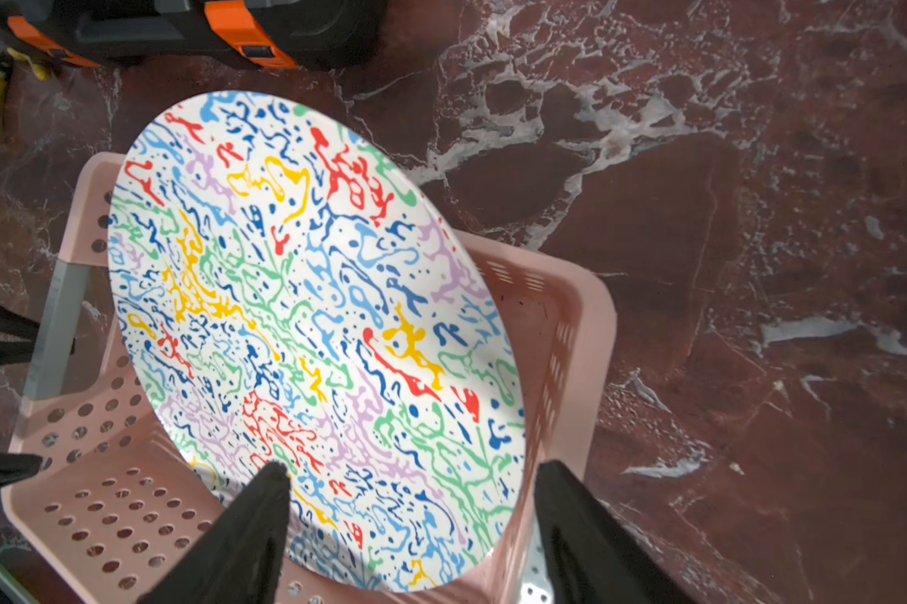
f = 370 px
If you want to line up with the black tool case at 116,0, is it a left or a right move?
Left.

Straight-line distance, gripper fingertips to the plate at 315,335? Round it.
Estimated at 10 cm.

Please report the distance between the lens and the black tool case at 116,0. Round it.
About 30 cm from the camera.

Up or down, going by the wrist camera, to point the end effector at the black tool case at 116,0?
Go up.

